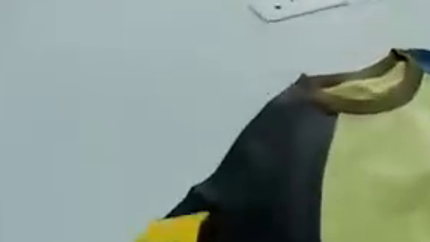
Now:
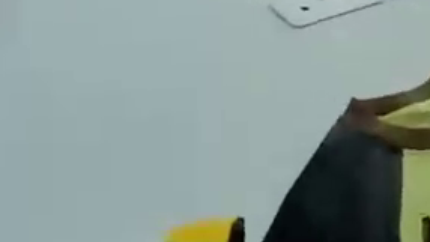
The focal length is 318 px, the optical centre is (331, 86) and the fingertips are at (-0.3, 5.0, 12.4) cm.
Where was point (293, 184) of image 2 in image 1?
[238, 136]
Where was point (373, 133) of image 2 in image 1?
[315, 100]
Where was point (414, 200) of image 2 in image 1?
[340, 152]
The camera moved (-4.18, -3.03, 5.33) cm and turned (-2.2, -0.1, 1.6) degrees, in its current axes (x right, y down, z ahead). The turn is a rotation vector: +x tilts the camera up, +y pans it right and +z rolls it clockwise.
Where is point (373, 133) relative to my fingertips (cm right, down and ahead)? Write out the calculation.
Match in image 1: (315, 100)
Lens distortion: small
Without the rotation = (315, 100) rotated by (2.2, 0.1, -1.6) degrees = (316, 88)
Parallax in x = 316 - 373 = -57 px
Pixels from centre = 316 - 331 = -15 px
Depth = (focal length × move right - pixels from centre × move ahead) / parallax = (318 × (-4.18) - (-15) × 5.33) / (-57) = (-1329.24 - (-79.95)) / (-57) = -1249.29 / (-57) = 21.9 cm
Right of the camera = (x - centre x) × depth / focal length = (373 - 331) × 21.9 / 318 = 2.9 cm
Down from the camera = (y - centre y) × depth / focal length = (133 - 86) × 21.9 / 318 = 3.2 cm
Offset = (right, down, depth) - fingertips = (2.9, 3.2, 21.9) - (-0.3, 5.0, 12.4) = (3.2, -1.8, 9.5) cm
Between the fingers? no
